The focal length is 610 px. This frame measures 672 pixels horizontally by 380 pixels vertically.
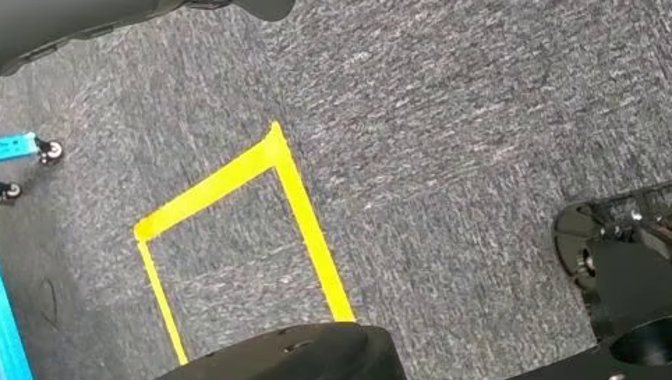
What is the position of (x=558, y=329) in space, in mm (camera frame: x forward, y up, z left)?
(710, -161, -259)

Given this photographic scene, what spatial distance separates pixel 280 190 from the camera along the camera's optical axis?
3.168ft

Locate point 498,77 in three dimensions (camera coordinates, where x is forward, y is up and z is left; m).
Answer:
(0.690, 0.132, -0.189)

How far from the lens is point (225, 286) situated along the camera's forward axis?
1118 mm

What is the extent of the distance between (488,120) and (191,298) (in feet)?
2.405

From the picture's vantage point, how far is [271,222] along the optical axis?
1000 millimetres

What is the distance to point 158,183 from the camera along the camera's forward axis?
120.4 centimetres

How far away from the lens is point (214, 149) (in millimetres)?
1065

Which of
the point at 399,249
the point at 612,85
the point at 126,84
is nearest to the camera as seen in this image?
the point at 612,85

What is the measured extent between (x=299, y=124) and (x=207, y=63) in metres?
0.235

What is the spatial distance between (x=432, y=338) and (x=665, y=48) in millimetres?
470

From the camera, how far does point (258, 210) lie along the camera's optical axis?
1.015 m

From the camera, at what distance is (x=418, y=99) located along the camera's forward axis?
769mm

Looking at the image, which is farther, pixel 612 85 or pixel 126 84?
pixel 126 84

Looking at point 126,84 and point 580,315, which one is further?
point 126,84

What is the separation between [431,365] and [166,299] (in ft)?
2.075

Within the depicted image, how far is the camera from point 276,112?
943 mm

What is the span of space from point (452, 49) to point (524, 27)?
9.5 cm

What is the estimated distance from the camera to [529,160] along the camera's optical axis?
689 mm

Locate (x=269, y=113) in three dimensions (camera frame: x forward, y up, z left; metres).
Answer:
(0.953, 0.122, 0.104)

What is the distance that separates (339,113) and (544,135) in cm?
30.2

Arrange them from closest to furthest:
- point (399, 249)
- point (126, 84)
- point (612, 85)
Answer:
point (612, 85) < point (399, 249) < point (126, 84)

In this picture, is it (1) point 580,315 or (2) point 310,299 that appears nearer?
(1) point 580,315
